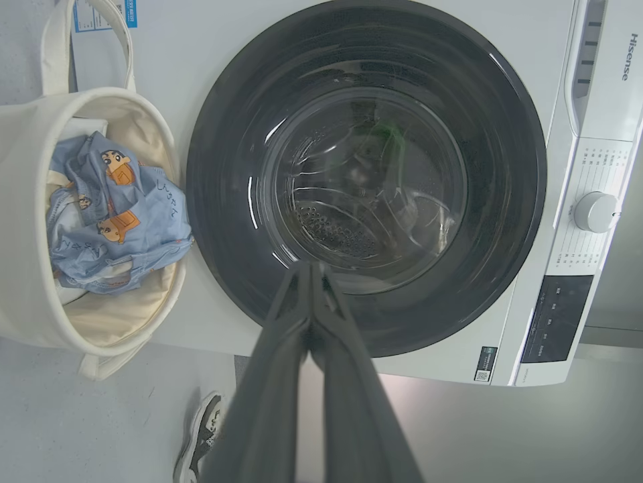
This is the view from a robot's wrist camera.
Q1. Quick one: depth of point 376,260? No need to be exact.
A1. 0.53 metres.

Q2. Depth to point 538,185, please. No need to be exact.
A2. 0.43 metres.

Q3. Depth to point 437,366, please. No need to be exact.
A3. 0.55 metres.

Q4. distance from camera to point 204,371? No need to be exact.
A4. 1.15 metres.

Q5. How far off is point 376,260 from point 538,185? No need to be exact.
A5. 0.24 metres.

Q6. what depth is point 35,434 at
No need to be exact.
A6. 0.52 metres.

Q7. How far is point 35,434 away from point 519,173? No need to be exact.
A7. 0.84 metres.

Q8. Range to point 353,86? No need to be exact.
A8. 0.46 metres.

